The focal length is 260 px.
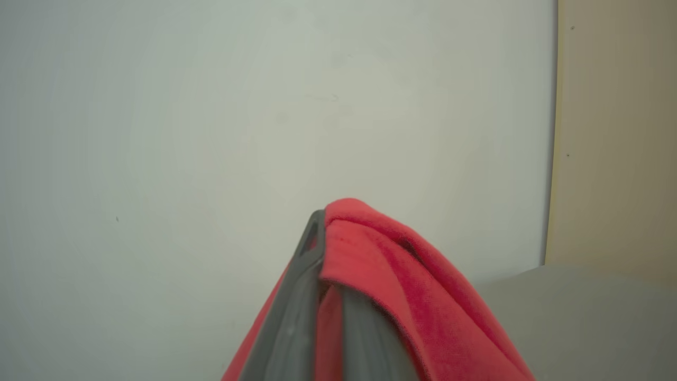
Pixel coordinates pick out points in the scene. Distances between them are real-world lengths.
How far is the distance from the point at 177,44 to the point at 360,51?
311 millimetres

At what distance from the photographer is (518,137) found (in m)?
0.687

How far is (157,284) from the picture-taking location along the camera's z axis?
465mm

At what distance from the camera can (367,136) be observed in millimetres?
524

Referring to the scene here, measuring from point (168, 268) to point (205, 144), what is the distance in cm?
23.5

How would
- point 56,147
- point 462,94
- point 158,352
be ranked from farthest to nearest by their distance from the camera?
point 462,94 > point 158,352 > point 56,147

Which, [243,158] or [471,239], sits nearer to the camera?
[243,158]

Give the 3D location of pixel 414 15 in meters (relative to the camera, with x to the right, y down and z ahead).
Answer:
(0.152, -0.396, 0.518)

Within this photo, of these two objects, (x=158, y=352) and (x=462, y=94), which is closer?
(x=158, y=352)

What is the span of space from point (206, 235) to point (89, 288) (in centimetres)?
20.3

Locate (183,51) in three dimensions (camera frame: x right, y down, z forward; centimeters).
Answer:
(-24.5, -25.1, 40.0)

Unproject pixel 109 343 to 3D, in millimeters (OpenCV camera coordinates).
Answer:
(-410, 236, 445)

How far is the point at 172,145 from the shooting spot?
0.441 metres

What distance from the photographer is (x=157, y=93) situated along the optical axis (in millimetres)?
415

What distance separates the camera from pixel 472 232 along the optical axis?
67.4 centimetres

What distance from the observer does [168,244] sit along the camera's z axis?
0.462 metres

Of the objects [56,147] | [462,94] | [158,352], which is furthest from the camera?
[462,94]

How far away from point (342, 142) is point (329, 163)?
4.9 centimetres

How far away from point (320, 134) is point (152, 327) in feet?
1.560

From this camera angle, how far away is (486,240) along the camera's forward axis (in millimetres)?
698

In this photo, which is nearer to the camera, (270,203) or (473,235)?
(270,203)

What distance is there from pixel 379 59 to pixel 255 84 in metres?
0.245

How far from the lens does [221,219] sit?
1.603ft
